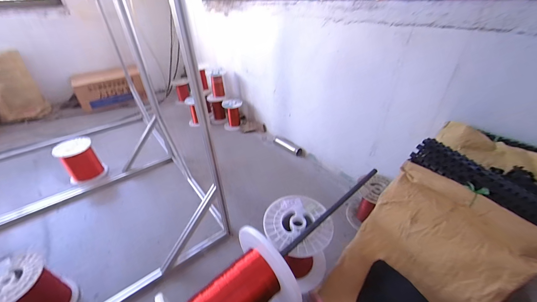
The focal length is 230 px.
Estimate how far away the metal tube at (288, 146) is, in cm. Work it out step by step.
Edges: (274, 137), (303, 154)
True span ≈ 25.3 cm
Span in the image = sqrt((303 - 274)^2 + (154 - 137)^2) = 34 px
Depth = focal length * true span / span in the image = 230 * 25.3 / 34 = 171.1 cm
